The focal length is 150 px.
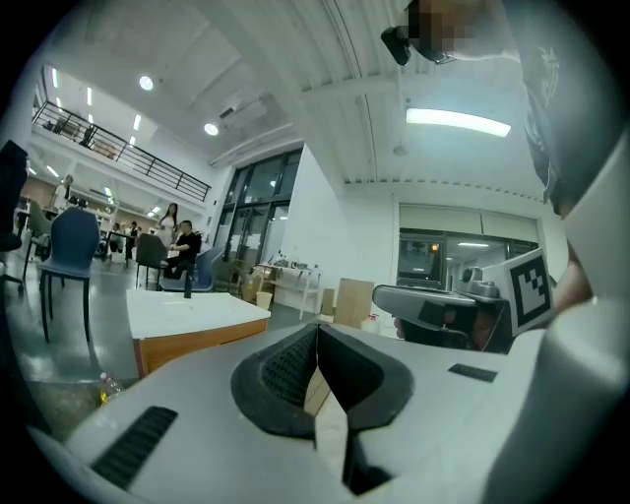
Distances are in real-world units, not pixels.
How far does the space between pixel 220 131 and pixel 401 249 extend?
6756 mm

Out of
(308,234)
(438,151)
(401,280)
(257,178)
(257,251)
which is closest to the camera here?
(438,151)

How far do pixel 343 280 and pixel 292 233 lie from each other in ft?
4.870

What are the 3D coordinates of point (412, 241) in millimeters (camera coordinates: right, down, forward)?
(1825, -156, 2498)

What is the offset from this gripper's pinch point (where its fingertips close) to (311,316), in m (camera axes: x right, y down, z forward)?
(-0.074, 1.074, 2.282)

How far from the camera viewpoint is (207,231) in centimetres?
471.9

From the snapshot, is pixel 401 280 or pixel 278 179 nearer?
pixel 401 280

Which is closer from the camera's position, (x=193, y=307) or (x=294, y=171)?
(x=193, y=307)

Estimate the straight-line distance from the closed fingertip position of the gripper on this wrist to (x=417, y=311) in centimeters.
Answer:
9.9

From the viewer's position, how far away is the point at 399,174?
2294 mm

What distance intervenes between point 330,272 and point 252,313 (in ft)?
7.142

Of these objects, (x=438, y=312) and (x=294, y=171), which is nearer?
(x=438, y=312)

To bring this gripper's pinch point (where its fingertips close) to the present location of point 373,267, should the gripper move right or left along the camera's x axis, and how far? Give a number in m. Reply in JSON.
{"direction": "right", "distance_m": 1.005}

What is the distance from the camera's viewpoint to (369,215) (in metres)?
2.678

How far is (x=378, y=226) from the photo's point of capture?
101.55 inches

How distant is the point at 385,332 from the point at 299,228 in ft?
8.538

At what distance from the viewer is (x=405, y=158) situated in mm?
1898

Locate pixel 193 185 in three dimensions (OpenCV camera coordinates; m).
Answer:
(-4.840, -2.564, 4.659)

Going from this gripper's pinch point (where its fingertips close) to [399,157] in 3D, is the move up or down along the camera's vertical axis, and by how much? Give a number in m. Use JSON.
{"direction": "up", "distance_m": 1.488}

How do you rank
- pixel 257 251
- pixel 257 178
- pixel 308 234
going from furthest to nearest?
1. pixel 257 178
2. pixel 257 251
3. pixel 308 234

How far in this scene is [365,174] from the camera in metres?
2.507

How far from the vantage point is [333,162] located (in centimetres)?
217.6

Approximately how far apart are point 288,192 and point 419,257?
11.492ft

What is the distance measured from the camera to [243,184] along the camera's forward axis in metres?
4.835

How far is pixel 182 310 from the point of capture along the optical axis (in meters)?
0.513

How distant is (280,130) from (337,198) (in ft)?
10.019

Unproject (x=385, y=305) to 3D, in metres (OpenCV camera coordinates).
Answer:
(0.079, 0.063, 0.153)
